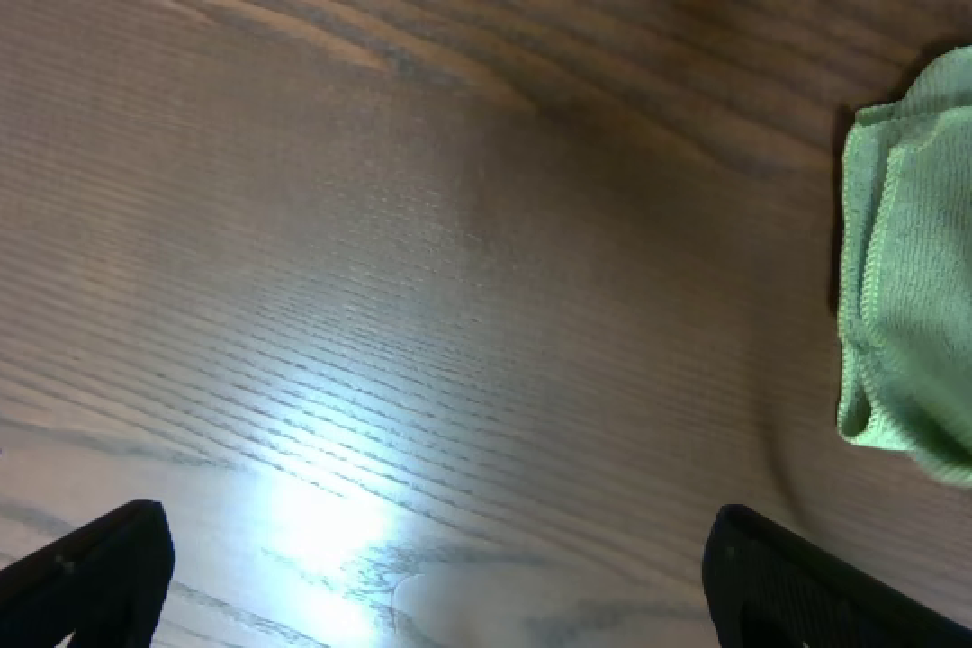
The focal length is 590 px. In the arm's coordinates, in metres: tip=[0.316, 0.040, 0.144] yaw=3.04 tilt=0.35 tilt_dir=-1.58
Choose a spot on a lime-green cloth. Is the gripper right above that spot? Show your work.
Lime-green cloth: pixel (920, 296)
Where the gripper would land: (441, 366)
Error right in the image ≈ 0.191 m
Error up in the image ≈ 0.032 m
Image right, in the arm's axes = (cos(yaw), sin(yaw)) = (cos(3.04), sin(3.04)) = (-0.995, 0.101)
Image up, in the arm's axes = (-sin(yaw), cos(yaw)) = (-0.101, -0.995)
Move = error right × image right + error up × image up = 0.191 × (-0.995, 0.101) + 0.032 × (-0.101, -0.995) = (-0.193, -0.013) m
Target = tip + move = (0.316, 0.040) + (-0.193, -0.013) = (0.123, 0.027) m
Distance to move = √((-0.193)² + (-0.013)²) = 0.193 m
Lined up (within 0.02 m)? 0.193 ≥ 0.02, so no
